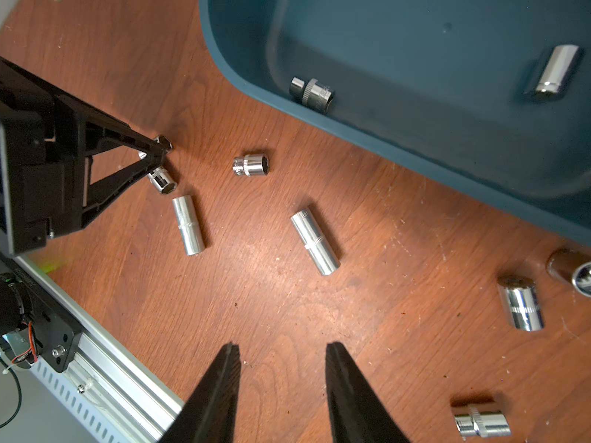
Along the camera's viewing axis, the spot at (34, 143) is 11.4 centimetres out.
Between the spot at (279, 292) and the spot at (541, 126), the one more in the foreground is the spot at (541, 126).
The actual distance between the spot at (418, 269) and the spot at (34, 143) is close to 23.0 centimetres.
